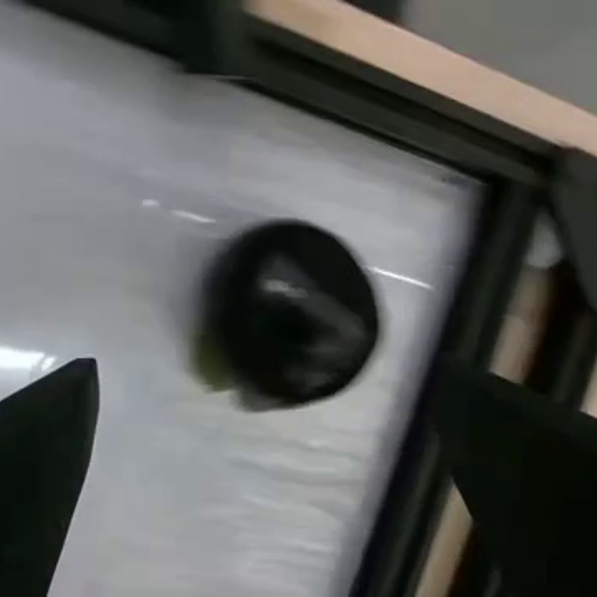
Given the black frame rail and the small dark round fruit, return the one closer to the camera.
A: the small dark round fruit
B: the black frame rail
A
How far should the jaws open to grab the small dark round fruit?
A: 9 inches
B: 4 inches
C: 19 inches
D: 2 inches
D
